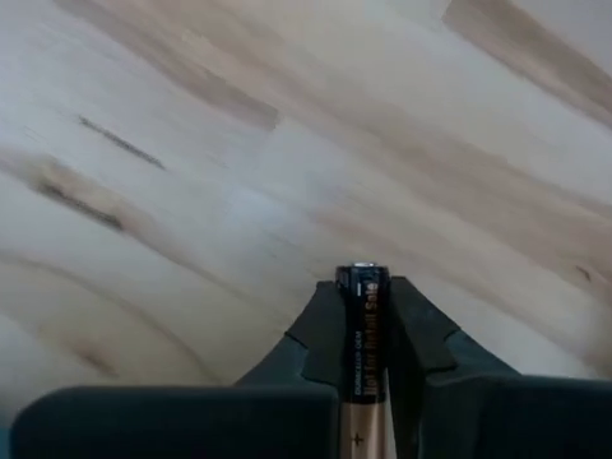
the depth at the battery located at (364, 333), in cm? Just the number.
Answer:
9
Please report the distance between the lens and the spot at (477, 427). Use cm. Just the number.
Answer:
5
How far does the spot at (400, 255) sit from the battery located at (364, 333), in cm? Just the number.
Answer:
3
